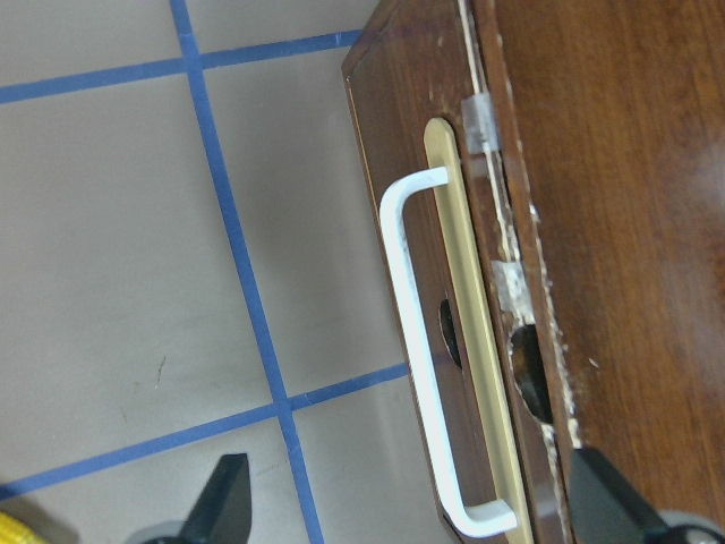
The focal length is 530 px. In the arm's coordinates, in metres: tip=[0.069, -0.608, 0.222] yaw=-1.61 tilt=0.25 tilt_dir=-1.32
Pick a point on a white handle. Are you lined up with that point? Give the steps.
White handle: pixel (492, 518)
Spot straight below the gripper: (310, 343)
Error right in the picture ≈ 0.060 m
Error up in the picture ≈ -0.058 m
Picture right, in the arm's axes = (cos(yaw), sin(yaw)) = (cos(-1.61), sin(-1.61)) = (-0.039, -0.999)
Picture up, in the arm's axes = (-sin(yaw), cos(yaw)) = (0.999, -0.039)
Move = error right × picture right + error up × picture up = 0.060 × (-0.039, -0.999) + (-0.058) × (0.999, -0.039) = (-0.060, -0.058) m
Target = tip + move = (0.069, -0.608) + (-0.060, -0.058) = (0.009, -0.666) m
Length of the move = √((-0.060)² + (-0.058)²) = 0.083 m
Lined up (within 0.02 m)? 0.083 ≥ 0.02, so no
